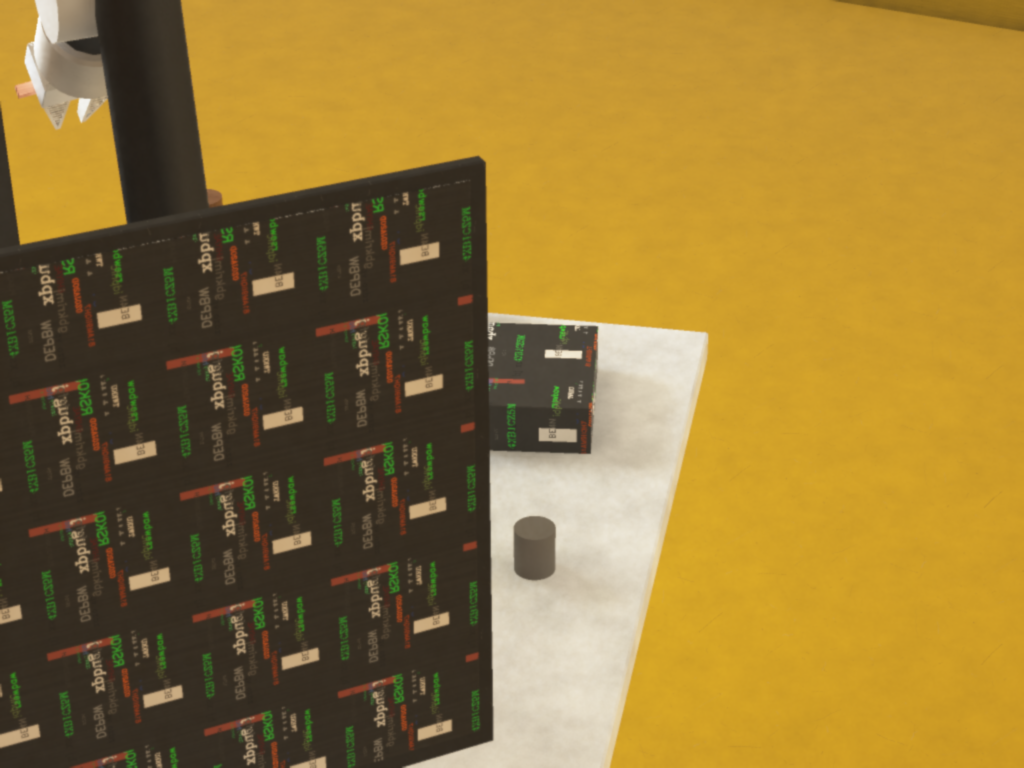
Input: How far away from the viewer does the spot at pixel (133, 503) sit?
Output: approx. 1.10 m
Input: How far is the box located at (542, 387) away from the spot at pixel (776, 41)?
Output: approx. 2.68 m
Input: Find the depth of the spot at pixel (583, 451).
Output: approx. 1.81 m
